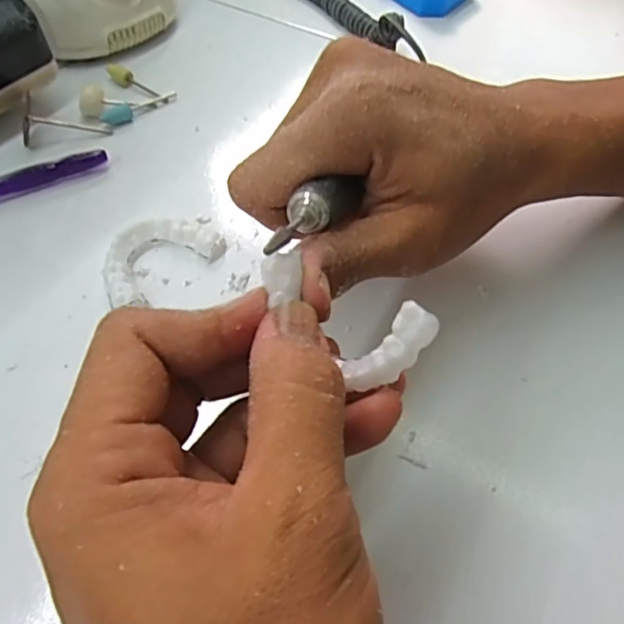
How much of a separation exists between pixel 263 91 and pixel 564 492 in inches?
11.25

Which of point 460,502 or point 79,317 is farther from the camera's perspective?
point 79,317

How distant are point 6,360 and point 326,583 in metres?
0.184

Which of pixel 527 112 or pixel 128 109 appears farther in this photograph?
pixel 128 109

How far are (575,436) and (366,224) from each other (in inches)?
4.70

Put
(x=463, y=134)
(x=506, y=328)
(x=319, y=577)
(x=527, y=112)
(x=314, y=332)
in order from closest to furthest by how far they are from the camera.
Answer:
(x=319, y=577) < (x=314, y=332) < (x=463, y=134) < (x=527, y=112) < (x=506, y=328)

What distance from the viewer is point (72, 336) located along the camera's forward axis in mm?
247

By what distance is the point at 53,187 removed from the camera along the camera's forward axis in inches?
11.70

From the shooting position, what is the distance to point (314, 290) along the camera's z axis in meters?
0.171

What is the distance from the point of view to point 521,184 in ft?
0.716

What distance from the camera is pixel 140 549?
11.9 centimetres

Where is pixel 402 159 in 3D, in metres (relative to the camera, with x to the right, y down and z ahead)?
(0.031, -0.052, 0.193)

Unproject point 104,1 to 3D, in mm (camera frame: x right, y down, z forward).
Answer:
(-131, -196, 354)

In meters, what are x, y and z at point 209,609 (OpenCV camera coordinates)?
(-0.020, 0.059, 0.111)

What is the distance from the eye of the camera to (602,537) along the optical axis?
20.1 centimetres

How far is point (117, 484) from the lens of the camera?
0.129 meters

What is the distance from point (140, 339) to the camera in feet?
0.491

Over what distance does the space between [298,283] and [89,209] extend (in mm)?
173

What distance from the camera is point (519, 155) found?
0.212m

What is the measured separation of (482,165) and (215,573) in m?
0.159

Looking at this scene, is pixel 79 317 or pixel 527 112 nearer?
pixel 527 112

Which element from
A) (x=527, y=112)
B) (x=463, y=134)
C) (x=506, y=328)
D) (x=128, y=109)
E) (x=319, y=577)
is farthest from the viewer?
(x=128, y=109)
